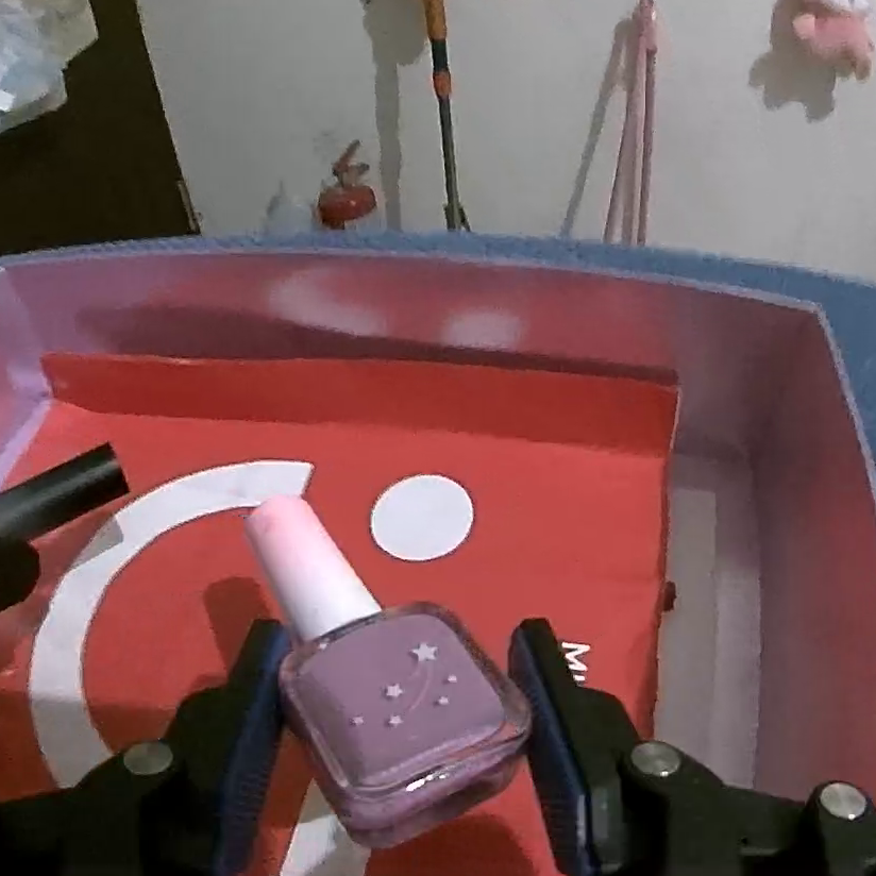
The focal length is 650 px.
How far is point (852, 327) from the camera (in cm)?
25.3
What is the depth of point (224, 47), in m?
1.17
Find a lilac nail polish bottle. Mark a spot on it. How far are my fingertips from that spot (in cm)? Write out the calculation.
Where the fingertips would meet: pixel (403, 651), depth: about 12.9 cm
Lilac nail polish bottle: pixel (407, 713), depth: about 9.7 cm
Ahead = object depth - fingertip depth = 9.7 - 12.9 = -3.2 cm
Right of the fingertips: about 0.0 cm
Down from the fingertips: about 0.1 cm
Total distance = sqrt(ahead^2 + right^2 + down^2) = sqrt((-3.2)^2 + 0.0^2 + 0.1^2) = 3.2 cm
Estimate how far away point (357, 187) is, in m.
1.35
